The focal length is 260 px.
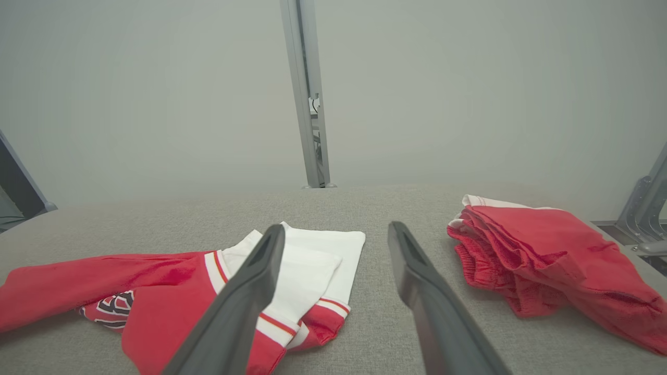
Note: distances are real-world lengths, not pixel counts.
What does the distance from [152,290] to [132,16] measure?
725 mm

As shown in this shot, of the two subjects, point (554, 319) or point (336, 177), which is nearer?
point (554, 319)

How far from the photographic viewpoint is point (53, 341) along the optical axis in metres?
0.229

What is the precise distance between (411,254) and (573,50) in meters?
0.795

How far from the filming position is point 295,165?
75.8 centimetres

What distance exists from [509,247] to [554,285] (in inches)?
1.52

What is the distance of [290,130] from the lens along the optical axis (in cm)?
70.7

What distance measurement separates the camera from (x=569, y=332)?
202 millimetres

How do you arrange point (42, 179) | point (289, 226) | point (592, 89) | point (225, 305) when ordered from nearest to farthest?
point (225, 305) → point (289, 226) → point (592, 89) → point (42, 179)

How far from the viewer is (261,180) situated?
788 millimetres

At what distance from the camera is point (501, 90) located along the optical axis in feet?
2.010

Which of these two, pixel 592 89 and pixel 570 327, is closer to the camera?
pixel 570 327

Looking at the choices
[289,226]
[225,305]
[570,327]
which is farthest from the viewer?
[289,226]

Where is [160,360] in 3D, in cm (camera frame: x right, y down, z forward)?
(-11.6, 10.3, 16.9)

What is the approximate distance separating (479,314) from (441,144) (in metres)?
0.564

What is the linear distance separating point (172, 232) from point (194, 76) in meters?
0.478

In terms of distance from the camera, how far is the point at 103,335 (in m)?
0.231

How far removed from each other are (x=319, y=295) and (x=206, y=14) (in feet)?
2.250

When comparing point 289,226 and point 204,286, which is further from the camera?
point 289,226

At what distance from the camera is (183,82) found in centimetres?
65.7

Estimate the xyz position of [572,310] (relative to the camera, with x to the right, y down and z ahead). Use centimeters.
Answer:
(21.0, 9.0, 21.7)

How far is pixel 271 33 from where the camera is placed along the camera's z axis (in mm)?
593

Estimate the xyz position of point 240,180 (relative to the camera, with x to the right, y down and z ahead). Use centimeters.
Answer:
(-28.3, -8.2, 79.2)
